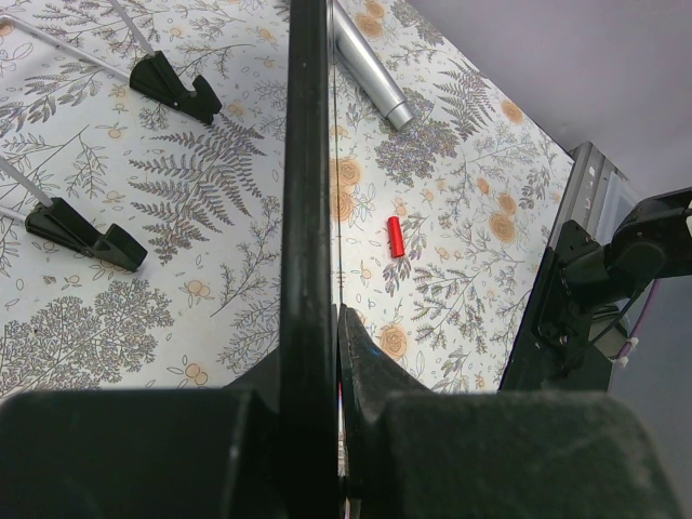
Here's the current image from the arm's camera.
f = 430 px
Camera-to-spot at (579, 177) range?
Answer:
roughly 61.8 cm
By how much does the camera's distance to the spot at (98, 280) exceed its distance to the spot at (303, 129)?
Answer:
roughly 20.9 cm
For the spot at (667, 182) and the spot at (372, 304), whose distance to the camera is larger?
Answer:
the spot at (667, 182)
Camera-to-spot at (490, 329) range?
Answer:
roughly 42.4 cm
